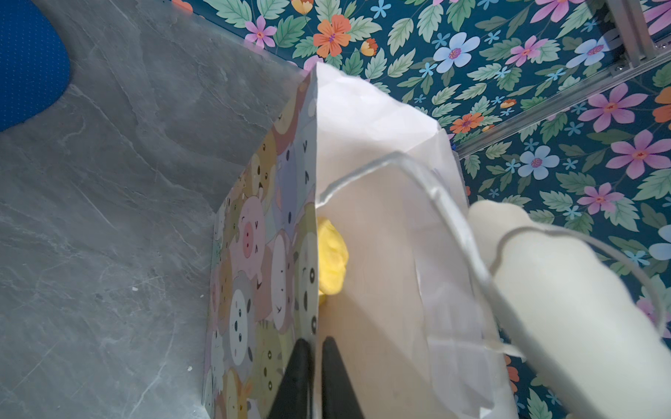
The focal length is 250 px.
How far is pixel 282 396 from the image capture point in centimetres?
6.5

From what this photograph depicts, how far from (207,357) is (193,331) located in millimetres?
40

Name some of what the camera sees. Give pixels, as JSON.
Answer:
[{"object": "blue cloth", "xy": [10, 55]}]

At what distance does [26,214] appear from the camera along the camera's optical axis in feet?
0.73

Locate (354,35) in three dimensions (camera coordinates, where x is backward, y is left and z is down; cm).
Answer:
(-49.0, -3.5, -32.0)

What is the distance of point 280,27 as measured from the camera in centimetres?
45.8

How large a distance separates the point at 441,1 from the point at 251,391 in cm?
59.7

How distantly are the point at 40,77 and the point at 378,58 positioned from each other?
21.06 inches

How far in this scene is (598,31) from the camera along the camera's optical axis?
54.1 centimetres

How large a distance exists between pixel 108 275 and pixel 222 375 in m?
0.17

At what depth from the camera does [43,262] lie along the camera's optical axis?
8.69 inches

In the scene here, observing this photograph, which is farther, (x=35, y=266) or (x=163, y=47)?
(x=163, y=47)

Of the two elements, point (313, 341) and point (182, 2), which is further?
point (182, 2)

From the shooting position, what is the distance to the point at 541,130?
73.0 cm

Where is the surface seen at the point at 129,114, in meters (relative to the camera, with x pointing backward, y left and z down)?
(-0.300, 0.267, -0.115)

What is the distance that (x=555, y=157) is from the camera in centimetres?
70.1

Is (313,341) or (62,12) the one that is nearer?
(313,341)

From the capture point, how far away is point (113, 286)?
0.25 meters
